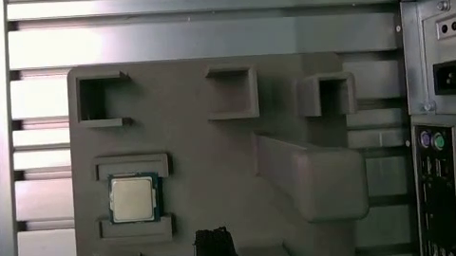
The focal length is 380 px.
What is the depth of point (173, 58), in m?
0.301
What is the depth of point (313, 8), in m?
0.308
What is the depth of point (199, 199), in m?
0.292
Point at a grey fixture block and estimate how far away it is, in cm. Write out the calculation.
Location: (323, 180)
Edges: (305, 218), (316, 146)
Apparent span = sqrt((316 - 305)**2 + (218 - 146)**2) = 73 px
Physical span ~ 3.1 cm
Depth = focal length * physical span / apparent span = 380 * 3.1 / 73 = 16.1 cm
